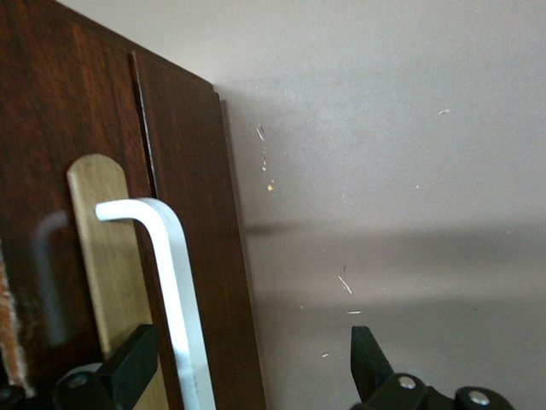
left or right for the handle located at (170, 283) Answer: Left, no doubt.
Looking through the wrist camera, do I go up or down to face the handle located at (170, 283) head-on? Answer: Direction: up.
